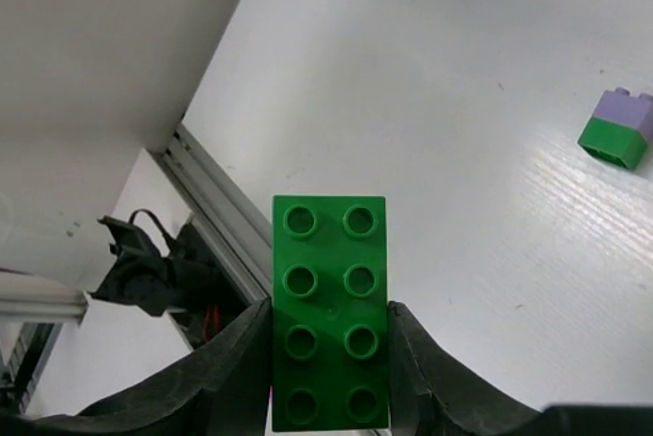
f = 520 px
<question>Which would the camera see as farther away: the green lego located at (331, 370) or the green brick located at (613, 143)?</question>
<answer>That's the green brick.</answer>
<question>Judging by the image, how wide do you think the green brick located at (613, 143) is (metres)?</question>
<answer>Around 0.022 meters, I'd say.</answer>
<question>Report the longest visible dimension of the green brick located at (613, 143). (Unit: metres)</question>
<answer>Approximately 0.040 meters.</answer>
